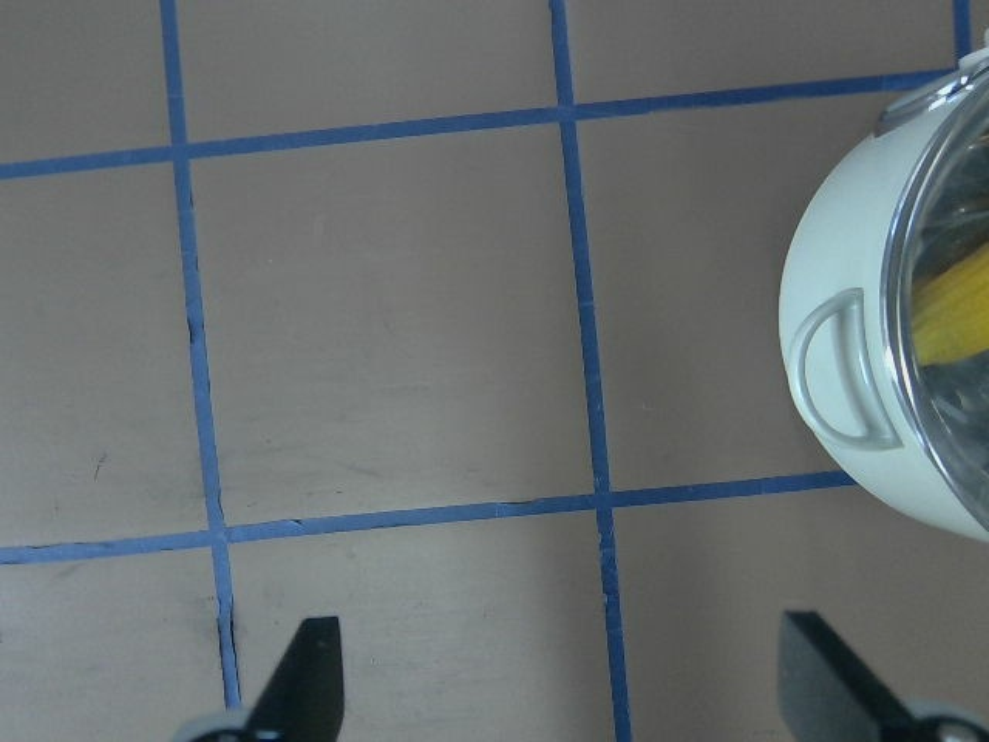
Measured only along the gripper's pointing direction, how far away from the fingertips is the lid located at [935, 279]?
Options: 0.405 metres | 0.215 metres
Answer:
0.215 metres
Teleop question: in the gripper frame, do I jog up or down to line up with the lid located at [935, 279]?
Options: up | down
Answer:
up
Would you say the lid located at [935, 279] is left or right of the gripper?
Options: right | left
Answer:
right
